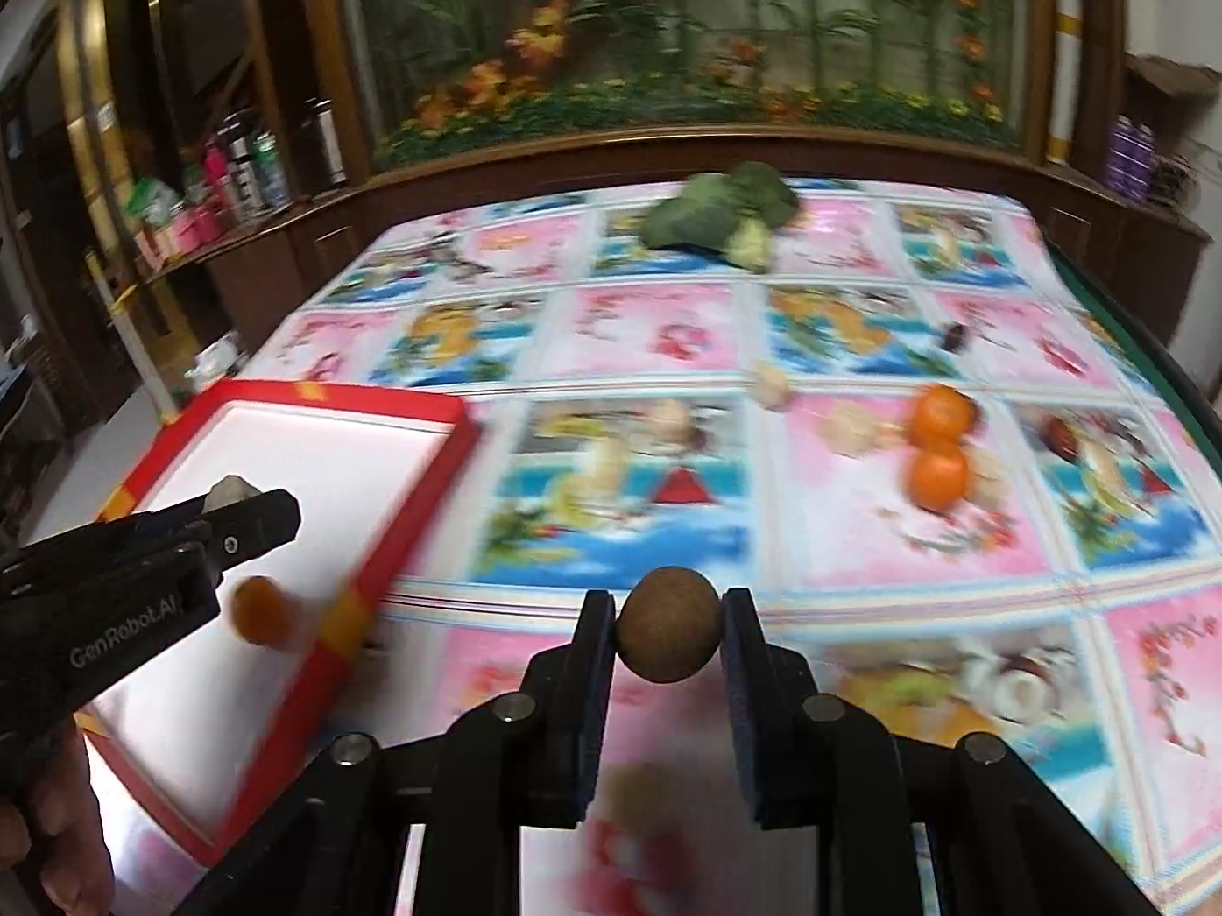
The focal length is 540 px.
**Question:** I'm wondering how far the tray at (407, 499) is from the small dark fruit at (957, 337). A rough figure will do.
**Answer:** 33 cm

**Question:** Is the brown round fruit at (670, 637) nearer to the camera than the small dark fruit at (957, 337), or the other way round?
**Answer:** the brown round fruit

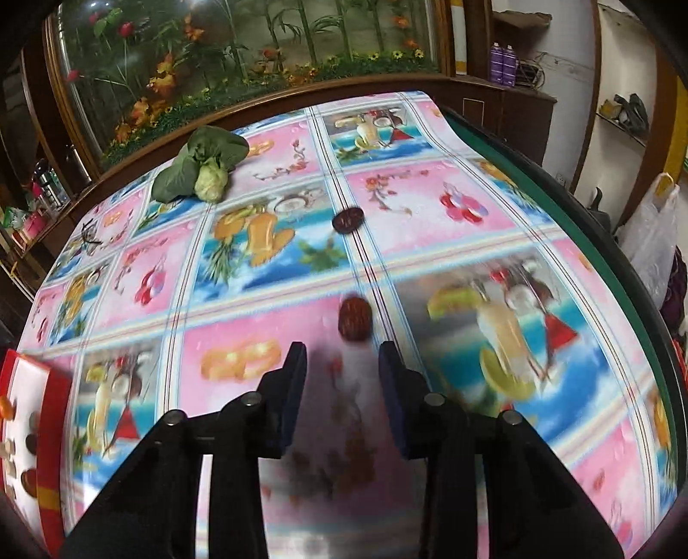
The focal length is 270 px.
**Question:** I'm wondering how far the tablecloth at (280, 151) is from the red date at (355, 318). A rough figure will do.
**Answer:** 27 cm

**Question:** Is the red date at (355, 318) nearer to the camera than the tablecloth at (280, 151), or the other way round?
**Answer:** the red date

